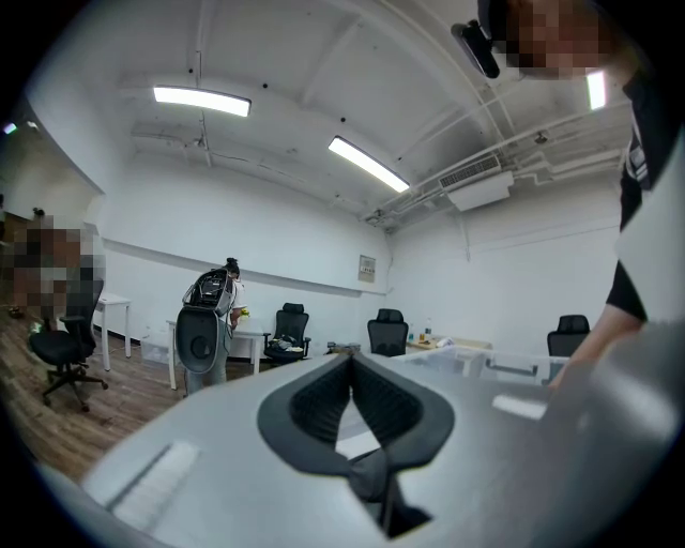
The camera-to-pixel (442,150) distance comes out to 1.8 m.
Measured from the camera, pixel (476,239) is 2.2 m away.
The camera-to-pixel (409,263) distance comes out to 3.3 m.
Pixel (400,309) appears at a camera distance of 3.2 m.
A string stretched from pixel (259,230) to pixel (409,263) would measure 2.9 m.
